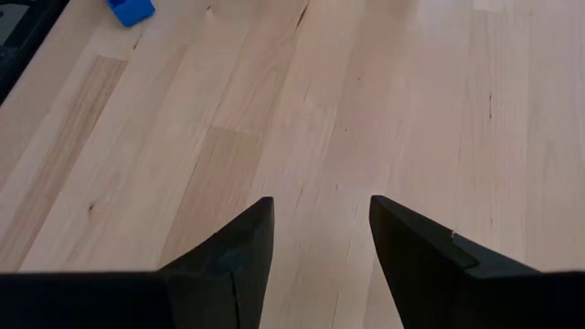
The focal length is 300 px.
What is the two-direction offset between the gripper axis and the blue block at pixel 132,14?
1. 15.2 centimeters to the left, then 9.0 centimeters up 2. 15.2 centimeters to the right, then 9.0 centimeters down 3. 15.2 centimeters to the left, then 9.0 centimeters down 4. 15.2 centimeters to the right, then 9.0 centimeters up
1
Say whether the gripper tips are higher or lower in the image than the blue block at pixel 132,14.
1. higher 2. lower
2
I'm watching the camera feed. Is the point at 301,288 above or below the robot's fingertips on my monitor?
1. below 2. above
1
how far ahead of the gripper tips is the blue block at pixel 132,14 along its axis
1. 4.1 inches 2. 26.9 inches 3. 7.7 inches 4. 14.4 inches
3
